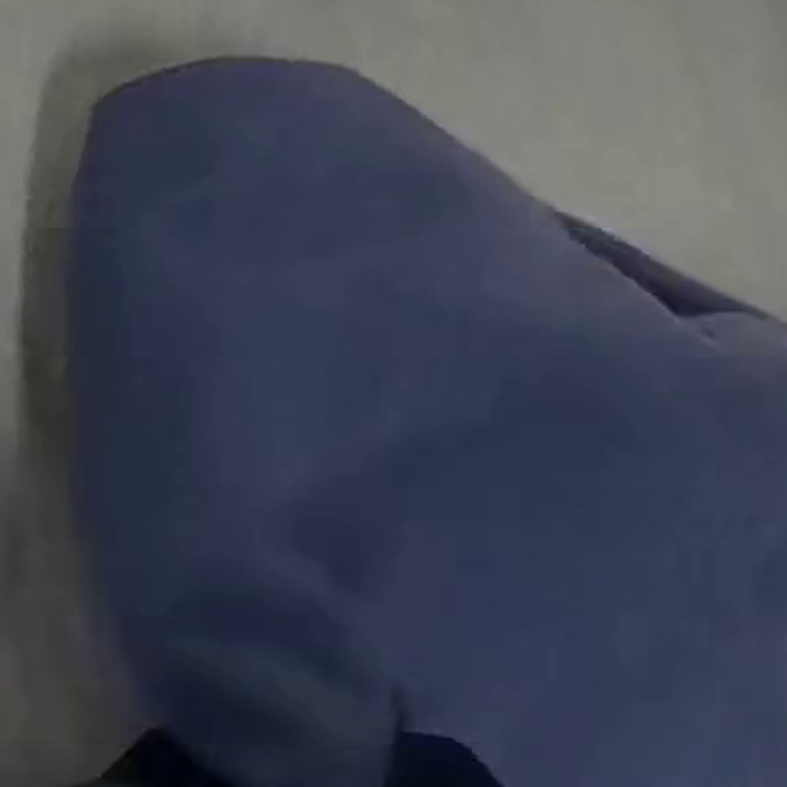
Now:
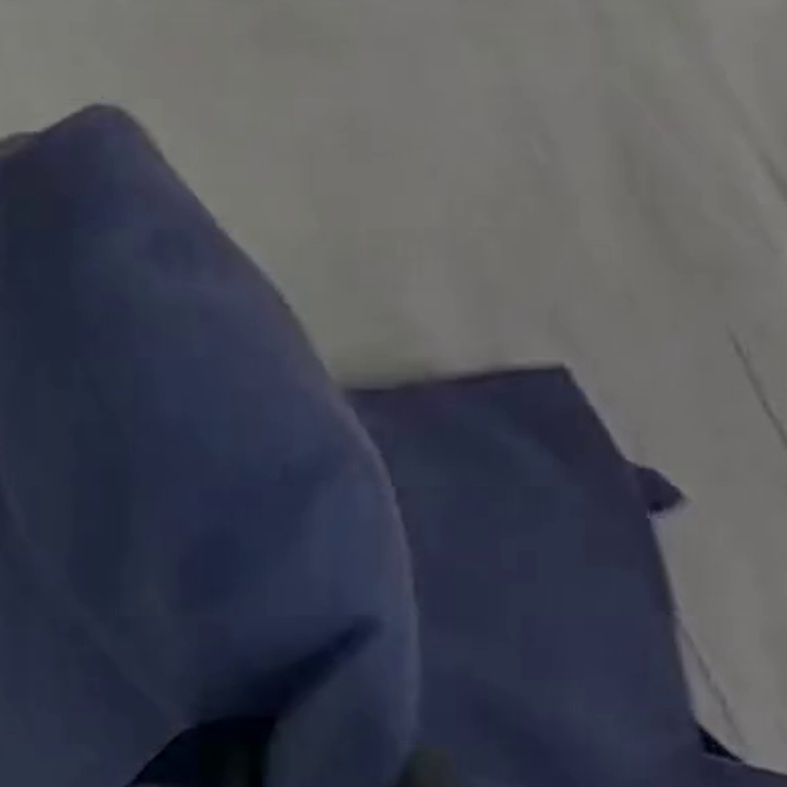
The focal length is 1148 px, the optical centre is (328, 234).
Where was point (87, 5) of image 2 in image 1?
out of view
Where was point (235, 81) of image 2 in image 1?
out of view
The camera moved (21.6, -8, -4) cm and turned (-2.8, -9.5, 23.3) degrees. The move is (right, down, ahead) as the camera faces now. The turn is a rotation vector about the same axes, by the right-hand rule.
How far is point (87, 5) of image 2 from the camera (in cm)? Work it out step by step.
Same point in image 1: out of view, so can't triangulate
Depth by eye ≈ 30.6 cm
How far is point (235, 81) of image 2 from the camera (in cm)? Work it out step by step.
Same point in image 1: out of view, so can't triangulate
Depth by eye ≈ 31.3 cm
